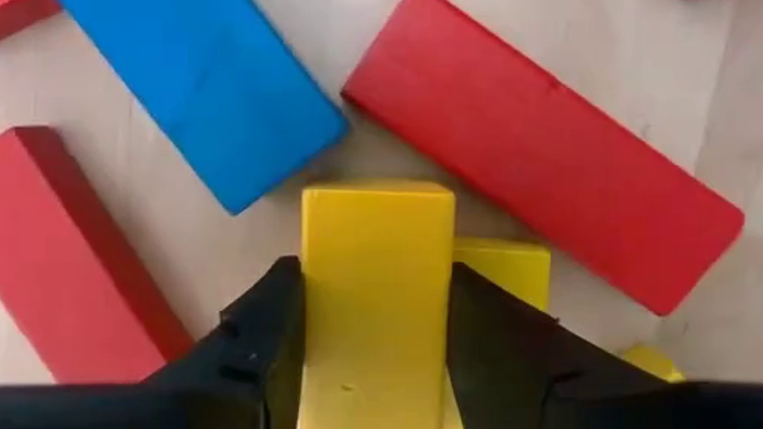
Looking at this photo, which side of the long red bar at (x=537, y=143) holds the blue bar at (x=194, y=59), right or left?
left
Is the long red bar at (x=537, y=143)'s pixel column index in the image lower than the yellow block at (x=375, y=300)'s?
no
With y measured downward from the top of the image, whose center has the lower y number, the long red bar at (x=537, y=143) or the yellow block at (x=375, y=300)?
the long red bar
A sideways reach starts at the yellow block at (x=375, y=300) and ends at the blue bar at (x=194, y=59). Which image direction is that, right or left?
left
